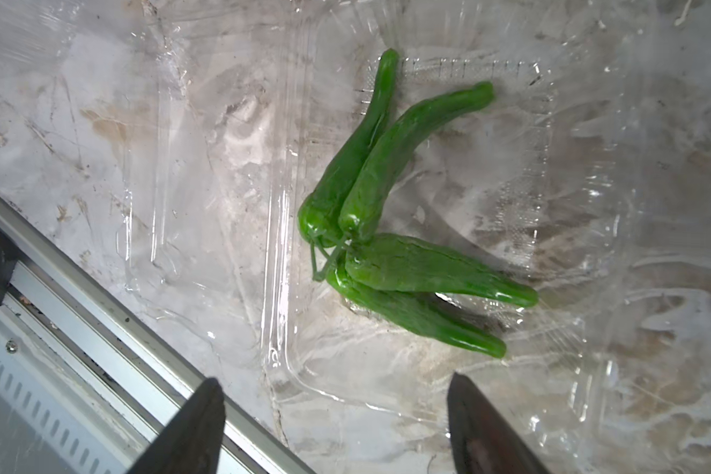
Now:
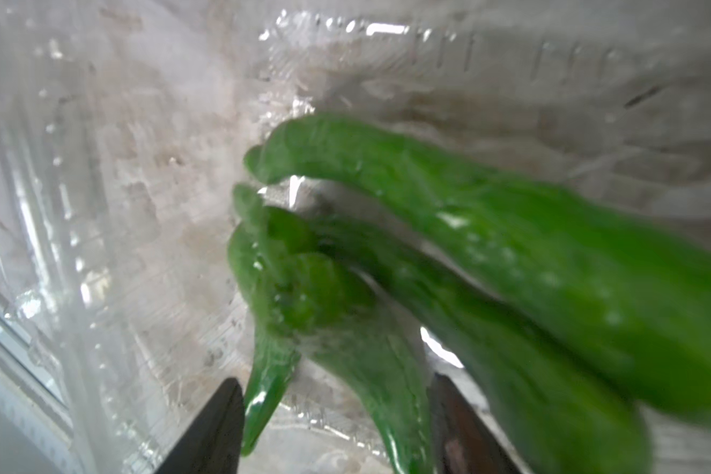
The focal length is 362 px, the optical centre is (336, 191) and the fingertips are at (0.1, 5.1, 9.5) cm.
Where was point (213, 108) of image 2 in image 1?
[346, 107]
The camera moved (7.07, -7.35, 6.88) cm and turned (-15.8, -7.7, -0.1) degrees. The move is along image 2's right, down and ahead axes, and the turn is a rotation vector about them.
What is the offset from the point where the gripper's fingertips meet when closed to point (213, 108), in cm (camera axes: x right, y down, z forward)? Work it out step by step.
Match in image 1: (346, 107)
Lens distortion: small
Without the rotation = (346, 107) rotated by (15.8, 7.7, 0.1) degrees = (400, -11)
Shift in x = 400 - 213 = 187 px
Pixels from centre = 400 - 336 = 64 px
Depth = (focal length × move right - pixels from centre × move ahead) / shift = (362 × 7.07 - 64 × 6.88) / 187 = (2559.34 - 440.32) / 187 = 2119.02 / 187 = 11.3 cm
Right of the camera ≈ -3.8 cm
Down from the camera ≈ -2.4 cm
Offset = (right, down, depth) - fingertips = (-3.8, -2.4, 11.3) - (0.1, 5.1, 9.5) = (-3.9, -7.5, 1.8) cm
Between the fingers? no
